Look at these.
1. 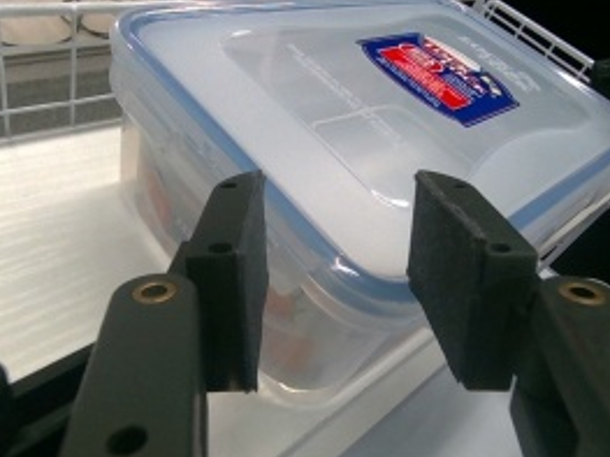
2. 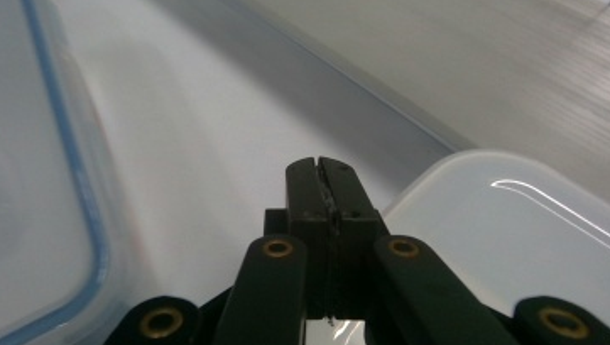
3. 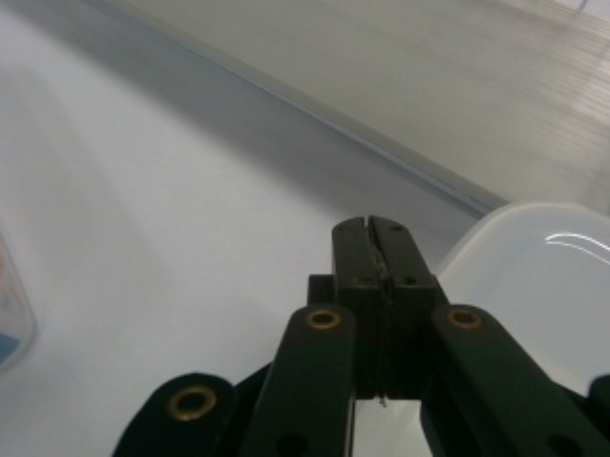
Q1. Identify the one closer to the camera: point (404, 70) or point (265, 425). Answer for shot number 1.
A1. Point (404, 70).

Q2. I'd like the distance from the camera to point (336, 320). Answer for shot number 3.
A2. 0.073 meters.

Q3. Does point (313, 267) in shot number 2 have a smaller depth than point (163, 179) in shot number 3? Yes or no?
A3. Yes.

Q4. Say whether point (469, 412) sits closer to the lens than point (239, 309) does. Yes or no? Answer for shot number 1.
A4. No.

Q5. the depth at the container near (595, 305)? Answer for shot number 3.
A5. 0.163 meters.

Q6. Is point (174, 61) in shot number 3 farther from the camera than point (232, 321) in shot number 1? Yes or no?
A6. Yes.

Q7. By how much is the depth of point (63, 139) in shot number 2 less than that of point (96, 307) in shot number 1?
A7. 0.163 meters.

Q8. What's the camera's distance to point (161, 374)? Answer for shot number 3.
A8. 0.165 meters.

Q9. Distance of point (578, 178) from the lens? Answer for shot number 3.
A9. 0.177 meters.

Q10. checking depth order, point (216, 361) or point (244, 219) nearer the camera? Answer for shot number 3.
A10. Point (216, 361).

